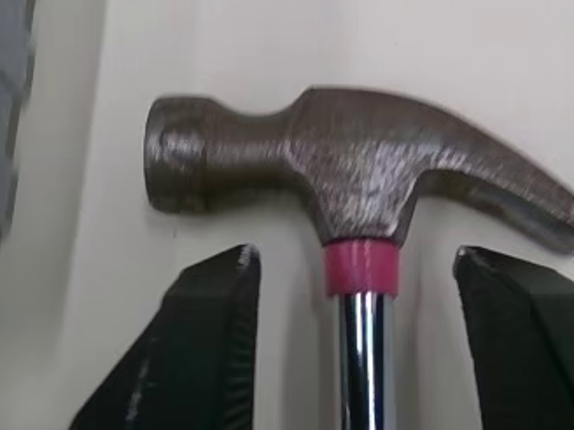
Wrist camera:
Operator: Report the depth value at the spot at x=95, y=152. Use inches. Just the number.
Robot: 4.9
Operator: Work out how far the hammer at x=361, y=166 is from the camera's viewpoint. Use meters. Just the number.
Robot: 0.107
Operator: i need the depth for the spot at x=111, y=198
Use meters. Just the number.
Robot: 0.122
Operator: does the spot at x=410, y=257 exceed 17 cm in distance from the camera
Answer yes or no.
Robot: No
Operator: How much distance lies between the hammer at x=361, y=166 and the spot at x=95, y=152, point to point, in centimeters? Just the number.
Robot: 5.0
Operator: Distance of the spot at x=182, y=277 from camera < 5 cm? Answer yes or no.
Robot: No
